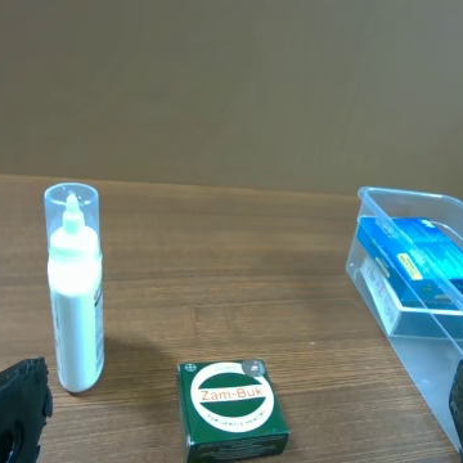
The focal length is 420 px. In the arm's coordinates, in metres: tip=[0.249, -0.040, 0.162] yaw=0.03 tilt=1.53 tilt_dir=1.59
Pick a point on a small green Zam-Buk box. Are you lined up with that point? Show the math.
Small green Zam-Buk box: pixel (233, 408)
Going straight down, the gripper lands: below the image
Gap right in the image: about 0.014 m
Gap up in the image: about 0.116 m
Image right, in the arm's axes = (cos(yaw), sin(yaw)) = (cos(0.03), sin(0.03)) = (1.000, 0.030)
Image up, in the arm's axes = (-sin(yaw), cos(yaw)) = (-0.030, 1.000)
Move = gap right * image right + gap up * image up = 0.014 * (1.000, 0.030) + 0.116 * (-0.030, 1.000) = (0.011, 0.116) m
New position = tip + move = (0.249, -0.040) + (0.011, 0.116) = (0.260, 0.076) m
Distance to move = sqrt(0.011^2 + 0.116^2) = 0.117 m
Lined up (within 0.02 m)? 0.117 >= 0.02, so no
